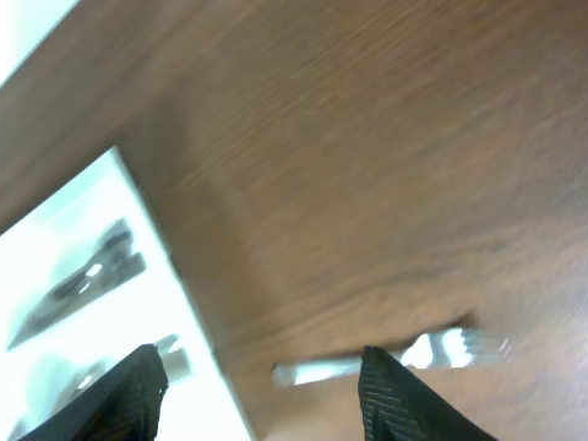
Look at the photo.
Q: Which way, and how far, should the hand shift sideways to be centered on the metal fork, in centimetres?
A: right: 14.7
